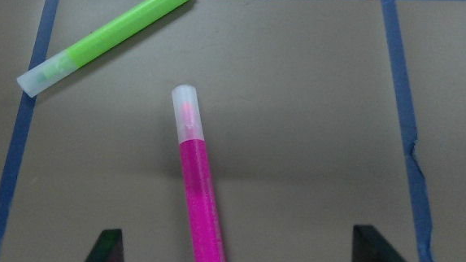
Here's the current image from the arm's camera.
1. Align with the pink pen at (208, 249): left or right?
left
2. Does the TCP fall short of the pink pen after 2cm along its heading? Yes or no?
yes
3. Up or down, and how much, to bring the fingers in line with the pink pen in the wrist camera picture?
down: 2.4cm
